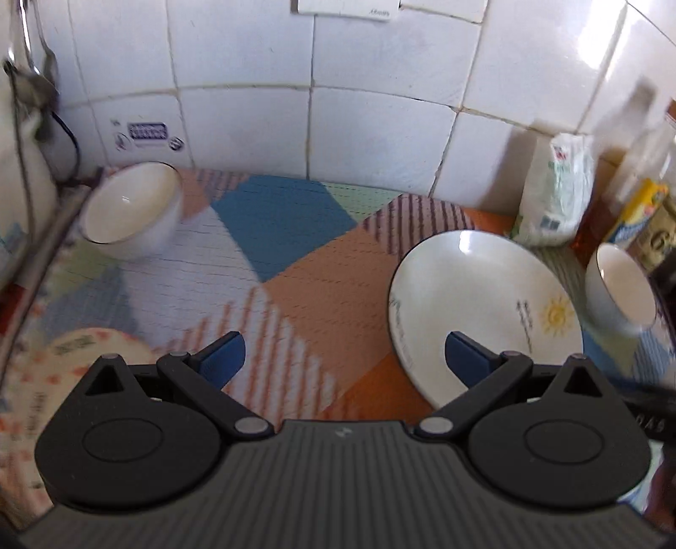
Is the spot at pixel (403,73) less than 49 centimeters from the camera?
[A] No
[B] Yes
[B]

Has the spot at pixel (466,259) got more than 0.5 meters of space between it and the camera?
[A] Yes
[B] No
[B]

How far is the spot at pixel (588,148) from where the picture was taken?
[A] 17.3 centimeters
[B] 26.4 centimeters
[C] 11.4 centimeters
[B]

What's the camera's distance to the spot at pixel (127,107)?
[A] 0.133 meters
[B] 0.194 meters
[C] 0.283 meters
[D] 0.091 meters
[C]

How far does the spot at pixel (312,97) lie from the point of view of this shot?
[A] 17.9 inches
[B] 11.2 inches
[B]

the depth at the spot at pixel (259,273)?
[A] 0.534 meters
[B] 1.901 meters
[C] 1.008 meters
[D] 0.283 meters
[D]

